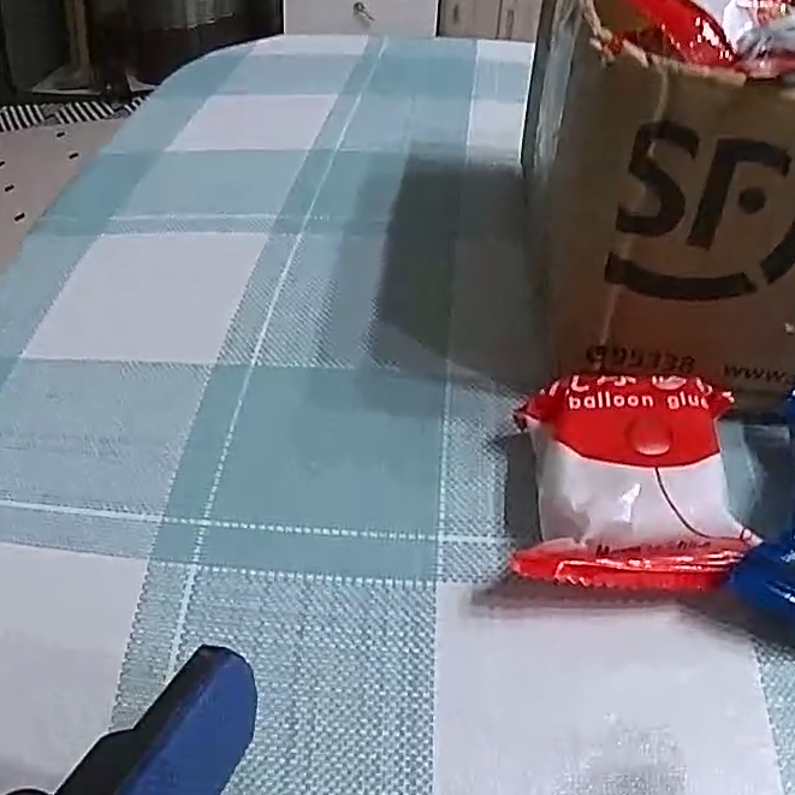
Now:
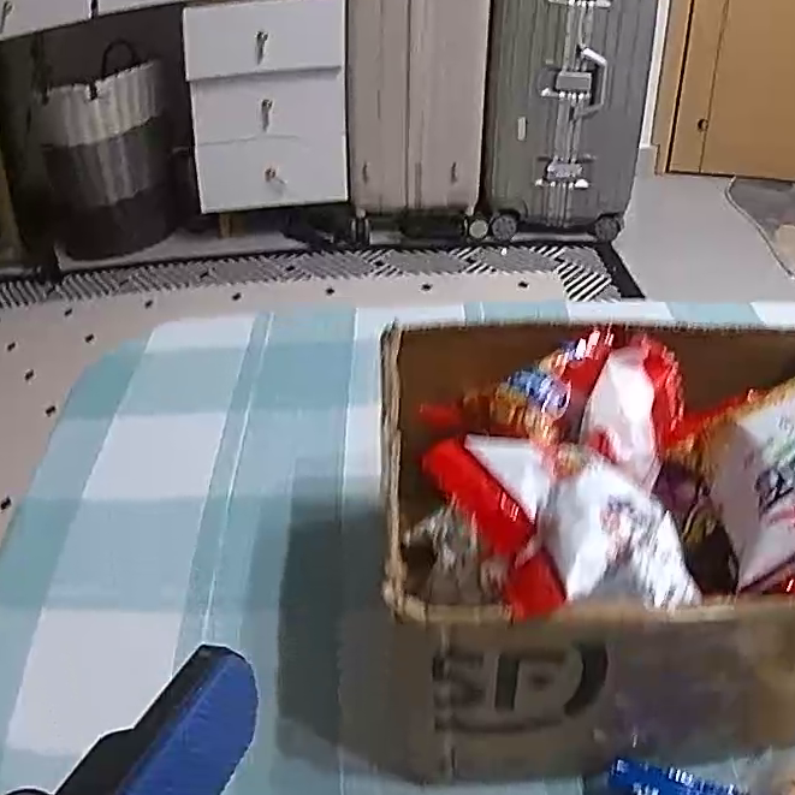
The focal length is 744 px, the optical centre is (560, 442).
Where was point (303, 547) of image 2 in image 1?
[417, 190]
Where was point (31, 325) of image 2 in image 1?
[97, 137]
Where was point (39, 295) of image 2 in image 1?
[106, 112]
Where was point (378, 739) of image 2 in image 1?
[498, 354]
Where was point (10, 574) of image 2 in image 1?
[68, 210]
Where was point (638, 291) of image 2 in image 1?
hidden
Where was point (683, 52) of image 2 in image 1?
out of view
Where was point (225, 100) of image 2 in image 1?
out of view
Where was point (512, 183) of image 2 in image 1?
hidden
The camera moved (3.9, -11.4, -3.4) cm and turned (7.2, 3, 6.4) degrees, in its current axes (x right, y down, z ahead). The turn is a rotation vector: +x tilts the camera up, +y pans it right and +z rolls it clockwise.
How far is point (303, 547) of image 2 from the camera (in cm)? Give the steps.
Same point in image 1: (417, 190)
Lens distortion: too large to triangulate
Depth ≈ 34.7 cm
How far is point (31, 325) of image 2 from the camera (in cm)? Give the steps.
Same point in image 1: (97, 137)
Lens distortion: too large to triangulate
Depth ≈ 126.6 cm
